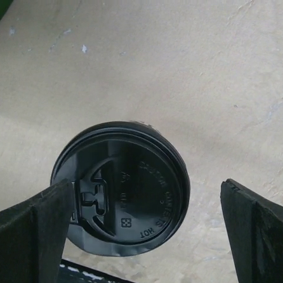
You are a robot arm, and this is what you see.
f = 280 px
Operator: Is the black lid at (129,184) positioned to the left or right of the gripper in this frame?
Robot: left
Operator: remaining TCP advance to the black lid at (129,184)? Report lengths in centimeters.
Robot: 0.7 cm
